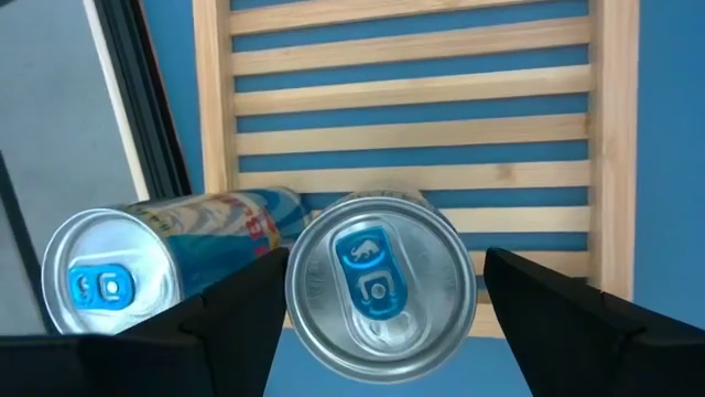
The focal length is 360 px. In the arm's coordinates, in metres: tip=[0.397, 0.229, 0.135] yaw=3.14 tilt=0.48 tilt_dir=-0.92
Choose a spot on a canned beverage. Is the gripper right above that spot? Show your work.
Canned beverage: at (382, 288)
Going straight down, the gripper lands at: (388, 264)
Error right in the picture ≈ 0.001 m
Error up in the picture ≈ -0.005 m
Picture right, in the arm's axes = (cos(yaw), sin(yaw)) = (cos(3.14), sin(3.14)) = (-1.000, 0.002)
Picture up, in the arm's axes = (-sin(yaw), cos(yaw)) = (-0.002, -1.000)
Move = error right × picture right + error up × picture up = 0.001 × (-1.000, 0.002) + (-0.005) × (-0.002, -1.000) = (-0.001, 0.005) m
Goal = tip + move = (0.397, 0.229) + (-0.001, 0.005) = (0.396, 0.234) m
Distance to move = √((-0.001)² + 0.005²) = 0.005 m
Lined up (within 0.02 m)? 0.005 < 0.02, so yes
